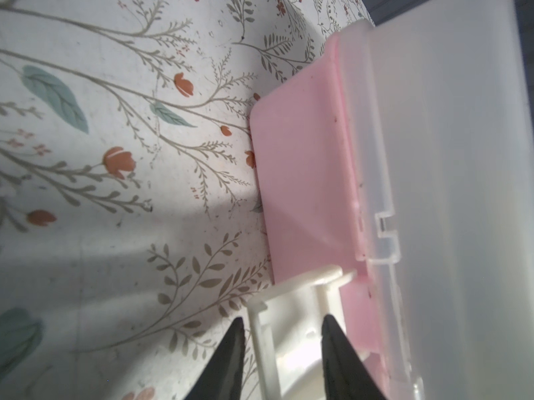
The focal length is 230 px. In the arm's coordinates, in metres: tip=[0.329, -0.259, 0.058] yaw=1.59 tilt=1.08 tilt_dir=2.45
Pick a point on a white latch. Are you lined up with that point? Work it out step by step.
White latch: at (295, 312)
Where the gripper would land, going straight down: (281, 330)
Offset right in the picture ~ 0.003 m
Offset up in the picture ~ 0.006 m
Picture right, in the arm's axes = (cos(yaw), sin(yaw)) = (cos(1.59), sin(1.59)) = (-0.019, 1.000)
Picture up, in the arm's axes = (-sin(yaw), cos(yaw)) = (-1.000, -0.019)
Move = offset right * picture right + offset up * picture up = 0.003 * (-0.019, 1.000) + 0.006 * (-1.000, -0.019) = (-0.006, 0.003) m
Target = tip + move = (0.329, -0.259) + (-0.006, 0.003) = (0.323, -0.256) m
Length of the move = sqrt((-0.006)**2 + 0.003**2) = 0.007 m
Lined up (within 0.02 m)? 0.007 < 0.02, so yes
